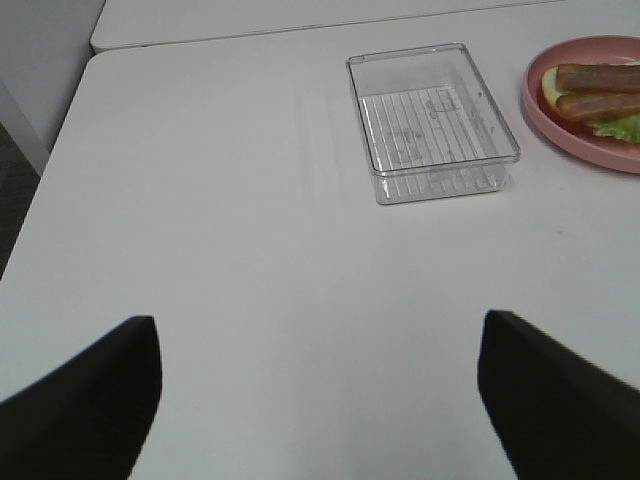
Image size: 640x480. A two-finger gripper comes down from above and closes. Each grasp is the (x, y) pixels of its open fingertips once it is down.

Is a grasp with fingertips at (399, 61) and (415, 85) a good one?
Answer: Yes

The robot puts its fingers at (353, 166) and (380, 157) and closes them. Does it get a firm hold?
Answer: Yes

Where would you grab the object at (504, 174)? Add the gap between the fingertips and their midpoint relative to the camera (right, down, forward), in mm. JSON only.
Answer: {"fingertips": [[450, 107], [504, 105]], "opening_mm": 56, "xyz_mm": [168, -118, 526]}

